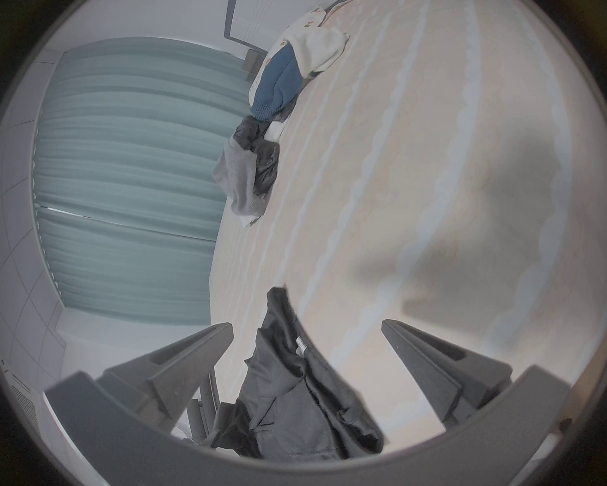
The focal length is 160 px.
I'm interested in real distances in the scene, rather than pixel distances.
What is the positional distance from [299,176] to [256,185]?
0.441ft

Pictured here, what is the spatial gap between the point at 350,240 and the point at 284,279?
13.1 centimetres

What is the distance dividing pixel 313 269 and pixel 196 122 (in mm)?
1547

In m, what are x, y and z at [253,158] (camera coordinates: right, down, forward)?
(-0.111, -0.187, 0.328)

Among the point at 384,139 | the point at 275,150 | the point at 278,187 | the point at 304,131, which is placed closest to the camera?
the point at 384,139

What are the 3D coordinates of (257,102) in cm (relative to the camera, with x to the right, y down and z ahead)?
(-11.9, -36.4, 33.3)

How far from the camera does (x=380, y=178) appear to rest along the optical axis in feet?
0.435

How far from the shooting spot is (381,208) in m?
0.129

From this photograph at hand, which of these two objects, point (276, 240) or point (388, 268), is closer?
point (388, 268)

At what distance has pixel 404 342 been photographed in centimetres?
6.4

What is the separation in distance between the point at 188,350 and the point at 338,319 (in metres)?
0.131

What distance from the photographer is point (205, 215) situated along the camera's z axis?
1427mm

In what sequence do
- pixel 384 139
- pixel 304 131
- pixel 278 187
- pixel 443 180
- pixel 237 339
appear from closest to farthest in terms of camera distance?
pixel 443 180
pixel 384 139
pixel 304 131
pixel 278 187
pixel 237 339

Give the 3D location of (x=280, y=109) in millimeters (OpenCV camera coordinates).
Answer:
(-59, -352, 358)

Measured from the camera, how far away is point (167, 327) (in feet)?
6.128

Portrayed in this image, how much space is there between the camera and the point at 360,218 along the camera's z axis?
0.480 feet

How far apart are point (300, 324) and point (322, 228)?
0.403ft

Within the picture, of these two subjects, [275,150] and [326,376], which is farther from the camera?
[275,150]

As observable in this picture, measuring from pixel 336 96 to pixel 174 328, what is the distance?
305.3 centimetres

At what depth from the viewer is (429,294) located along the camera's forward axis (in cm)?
8.8

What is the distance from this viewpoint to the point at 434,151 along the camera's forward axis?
9.2 centimetres

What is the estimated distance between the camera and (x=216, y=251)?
1.232 metres

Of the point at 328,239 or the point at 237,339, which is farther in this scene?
the point at 237,339
